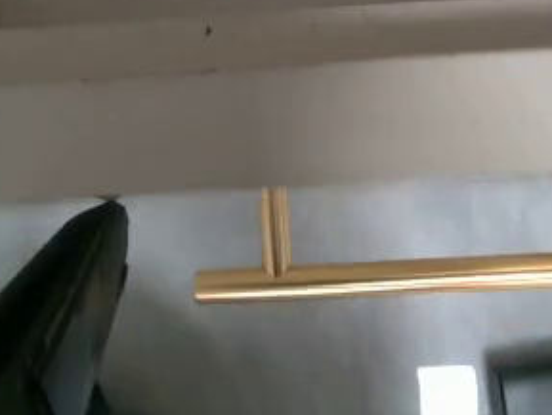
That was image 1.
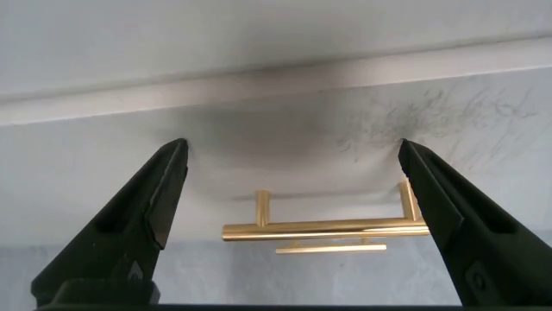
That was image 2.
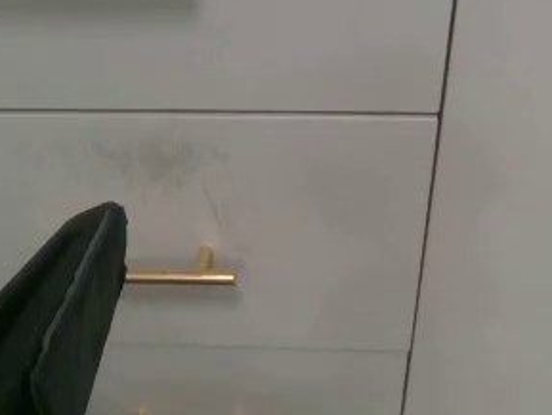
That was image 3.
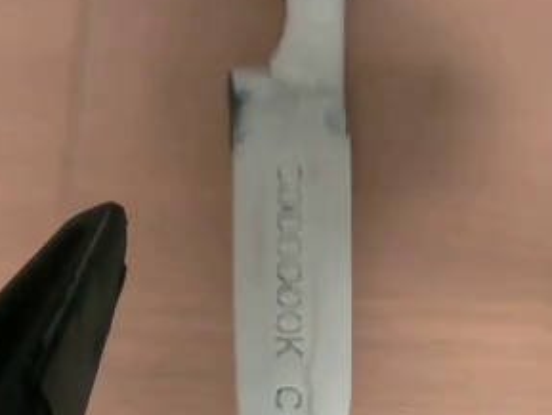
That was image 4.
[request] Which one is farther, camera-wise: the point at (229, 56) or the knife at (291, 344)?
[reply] point at (229, 56)
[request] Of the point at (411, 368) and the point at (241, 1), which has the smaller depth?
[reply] point at (411, 368)
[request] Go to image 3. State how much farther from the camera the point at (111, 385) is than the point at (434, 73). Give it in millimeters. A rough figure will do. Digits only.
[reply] 229
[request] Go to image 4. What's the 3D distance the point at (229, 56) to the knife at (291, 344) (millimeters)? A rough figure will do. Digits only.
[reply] 119
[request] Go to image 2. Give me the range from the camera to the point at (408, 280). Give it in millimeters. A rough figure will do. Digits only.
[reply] 541
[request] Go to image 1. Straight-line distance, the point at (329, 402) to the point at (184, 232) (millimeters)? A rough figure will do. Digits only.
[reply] 235
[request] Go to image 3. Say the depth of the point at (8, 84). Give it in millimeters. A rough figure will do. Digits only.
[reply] 369
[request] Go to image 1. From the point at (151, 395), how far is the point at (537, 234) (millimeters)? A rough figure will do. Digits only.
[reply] 437
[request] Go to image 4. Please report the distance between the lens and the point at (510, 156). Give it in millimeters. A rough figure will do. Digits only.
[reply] 239
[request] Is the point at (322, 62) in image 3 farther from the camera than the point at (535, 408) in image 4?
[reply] yes
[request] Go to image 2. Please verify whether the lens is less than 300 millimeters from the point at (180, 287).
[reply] no
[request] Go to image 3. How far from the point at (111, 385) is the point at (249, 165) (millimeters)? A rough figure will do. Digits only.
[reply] 288
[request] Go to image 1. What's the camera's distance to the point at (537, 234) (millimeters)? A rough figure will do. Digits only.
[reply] 620
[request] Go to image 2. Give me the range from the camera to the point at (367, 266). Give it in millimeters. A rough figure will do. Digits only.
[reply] 564
